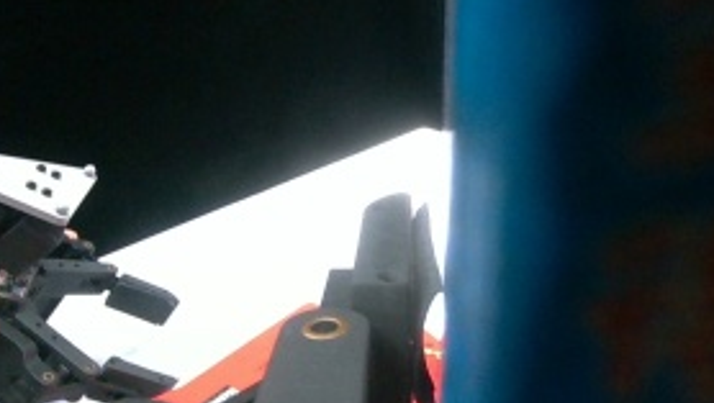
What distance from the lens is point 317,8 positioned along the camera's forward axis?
1.374 m

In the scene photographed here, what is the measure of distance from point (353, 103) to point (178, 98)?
471 mm

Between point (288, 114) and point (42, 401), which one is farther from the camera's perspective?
point (288, 114)

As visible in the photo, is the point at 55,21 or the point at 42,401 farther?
the point at 55,21

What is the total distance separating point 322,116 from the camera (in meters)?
1.446

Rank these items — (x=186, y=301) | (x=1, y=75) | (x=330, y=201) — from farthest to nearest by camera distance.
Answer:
1. (x=1, y=75)
2. (x=330, y=201)
3. (x=186, y=301)

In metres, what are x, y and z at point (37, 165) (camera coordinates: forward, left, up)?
(0.288, 0.157, 0.018)

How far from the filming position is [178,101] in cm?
120.3

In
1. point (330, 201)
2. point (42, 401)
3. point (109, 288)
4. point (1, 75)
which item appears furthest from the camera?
point (1, 75)

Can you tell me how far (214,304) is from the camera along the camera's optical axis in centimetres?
40.0

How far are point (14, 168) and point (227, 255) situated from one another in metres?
0.198

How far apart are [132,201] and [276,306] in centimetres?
89.7

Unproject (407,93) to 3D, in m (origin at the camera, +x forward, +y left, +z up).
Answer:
(1.614, -0.148, 0.313)

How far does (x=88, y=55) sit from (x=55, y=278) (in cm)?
87.9

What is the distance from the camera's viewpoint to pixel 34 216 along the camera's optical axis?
0.273 m

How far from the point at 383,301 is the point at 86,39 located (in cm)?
115.3

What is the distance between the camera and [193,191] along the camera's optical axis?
1.267m

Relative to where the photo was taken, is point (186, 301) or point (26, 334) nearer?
point (26, 334)

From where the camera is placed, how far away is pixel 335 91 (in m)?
1.455

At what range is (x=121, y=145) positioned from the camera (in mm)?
1147

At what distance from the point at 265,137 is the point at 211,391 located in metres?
1.121

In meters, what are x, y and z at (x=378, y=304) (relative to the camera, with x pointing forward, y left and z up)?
(0.081, -0.003, -0.015)

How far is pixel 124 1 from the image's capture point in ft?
3.608
